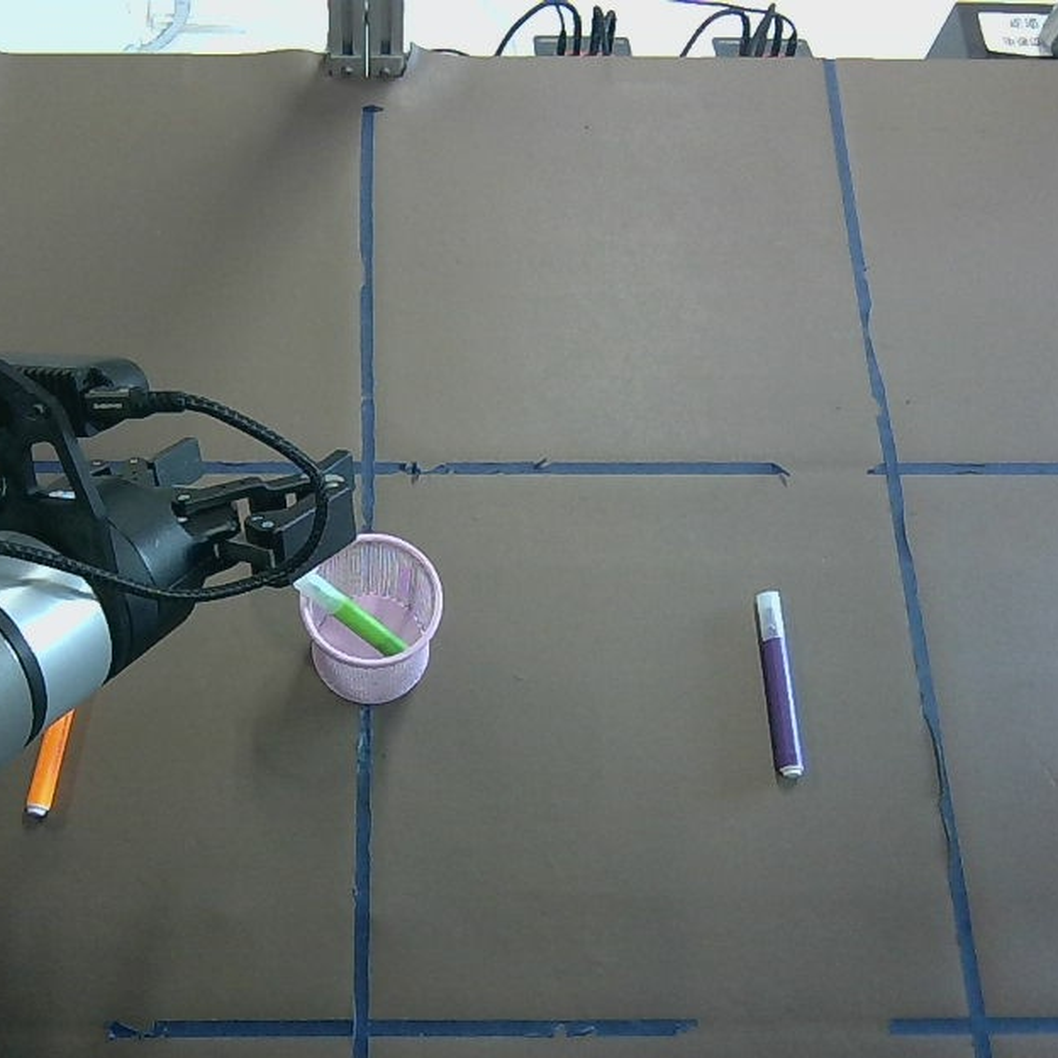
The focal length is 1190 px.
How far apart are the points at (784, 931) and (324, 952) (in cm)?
30.3
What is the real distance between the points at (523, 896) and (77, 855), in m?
0.298
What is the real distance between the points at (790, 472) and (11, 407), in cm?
63.9
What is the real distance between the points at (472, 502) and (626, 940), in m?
0.331
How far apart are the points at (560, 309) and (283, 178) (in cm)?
25.8
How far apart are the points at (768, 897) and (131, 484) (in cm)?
52.5
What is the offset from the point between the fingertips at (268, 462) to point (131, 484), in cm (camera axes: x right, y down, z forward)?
-4.5, 2.3, -11.3
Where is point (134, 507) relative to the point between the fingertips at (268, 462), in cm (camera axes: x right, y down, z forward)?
-4.1, 3.4, -12.4
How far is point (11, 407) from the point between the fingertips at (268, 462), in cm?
18.5
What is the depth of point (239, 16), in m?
1.193
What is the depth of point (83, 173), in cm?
98.7
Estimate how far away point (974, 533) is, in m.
0.885
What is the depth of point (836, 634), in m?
0.856
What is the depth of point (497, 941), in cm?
77.5
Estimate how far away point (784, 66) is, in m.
1.039
